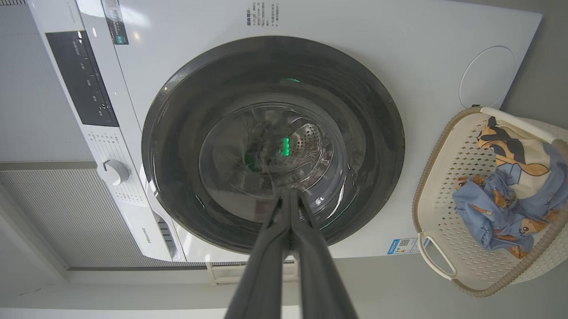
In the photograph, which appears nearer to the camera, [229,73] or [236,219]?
[229,73]

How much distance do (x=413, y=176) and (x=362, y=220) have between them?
14.4 cm

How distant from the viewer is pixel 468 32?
32.0 centimetres

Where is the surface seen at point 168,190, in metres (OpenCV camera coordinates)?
(-0.215, 0.056, 0.410)

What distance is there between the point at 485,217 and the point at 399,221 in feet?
0.635

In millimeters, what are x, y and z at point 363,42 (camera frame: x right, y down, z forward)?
(118, -174, 322)

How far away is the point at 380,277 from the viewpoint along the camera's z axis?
0.909m

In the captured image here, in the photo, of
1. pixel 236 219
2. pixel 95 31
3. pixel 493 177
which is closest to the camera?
pixel 95 31

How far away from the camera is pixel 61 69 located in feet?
1.066

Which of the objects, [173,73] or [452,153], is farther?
[452,153]

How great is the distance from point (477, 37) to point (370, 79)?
7.70 inches

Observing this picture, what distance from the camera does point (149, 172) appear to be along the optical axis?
1.277ft

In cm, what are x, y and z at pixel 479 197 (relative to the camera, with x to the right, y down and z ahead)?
(33.0, 6.2, 36.0)

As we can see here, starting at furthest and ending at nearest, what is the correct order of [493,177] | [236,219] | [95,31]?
[236,219]
[493,177]
[95,31]

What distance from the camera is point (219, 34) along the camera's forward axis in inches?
12.14

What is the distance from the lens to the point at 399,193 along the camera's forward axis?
49.0cm

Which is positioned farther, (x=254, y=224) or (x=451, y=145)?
(x=254, y=224)

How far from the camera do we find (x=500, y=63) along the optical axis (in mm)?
348

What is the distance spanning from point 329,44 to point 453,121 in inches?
10.38

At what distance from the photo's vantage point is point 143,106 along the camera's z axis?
0.360m

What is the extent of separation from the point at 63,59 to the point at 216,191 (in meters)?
0.330

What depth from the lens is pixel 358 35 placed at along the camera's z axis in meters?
0.316

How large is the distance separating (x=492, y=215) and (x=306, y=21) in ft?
1.393
